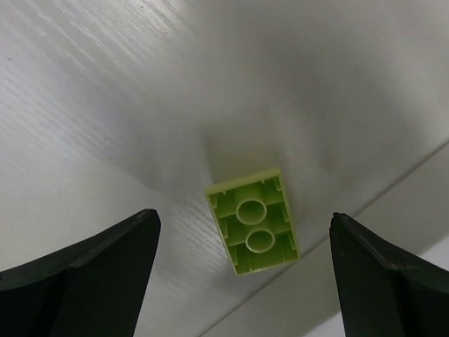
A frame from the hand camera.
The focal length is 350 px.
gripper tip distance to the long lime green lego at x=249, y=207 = 0.7 cm
